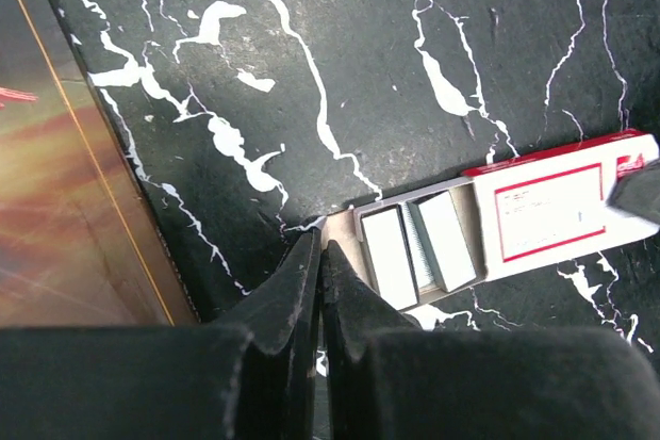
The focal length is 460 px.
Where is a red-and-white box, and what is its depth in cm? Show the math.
Pixel: (551, 222)
Edges: (556, 148), (582, 255)
Span in pixels = √((582 - 556)² + (255 - 148)²) = 110 px
True span ≈ 4.1 cm
Depth = focal length × true span / span in pixels = 460 × 4.1 / 110 = 17.1 cm
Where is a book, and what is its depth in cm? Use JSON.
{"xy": [22, 242], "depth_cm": 12.2}
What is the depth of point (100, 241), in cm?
12.8
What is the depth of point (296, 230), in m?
0.151
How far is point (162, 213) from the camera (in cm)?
14.0
